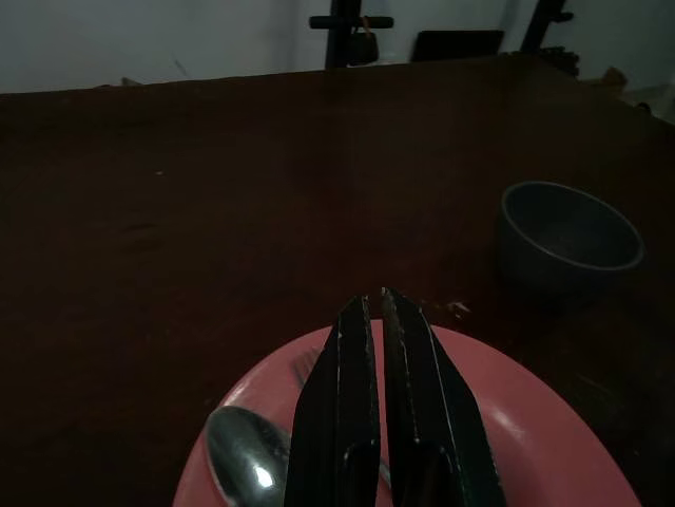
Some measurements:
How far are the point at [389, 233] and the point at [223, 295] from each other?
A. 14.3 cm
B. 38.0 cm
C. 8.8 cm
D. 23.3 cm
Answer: A.
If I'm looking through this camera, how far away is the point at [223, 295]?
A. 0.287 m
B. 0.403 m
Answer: A.
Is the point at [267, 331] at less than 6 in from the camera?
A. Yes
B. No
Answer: B.
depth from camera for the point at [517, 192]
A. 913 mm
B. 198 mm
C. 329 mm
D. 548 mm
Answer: C.
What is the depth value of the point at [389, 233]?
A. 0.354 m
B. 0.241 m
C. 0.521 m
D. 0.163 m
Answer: A.
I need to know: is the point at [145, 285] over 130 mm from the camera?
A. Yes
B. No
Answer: A.
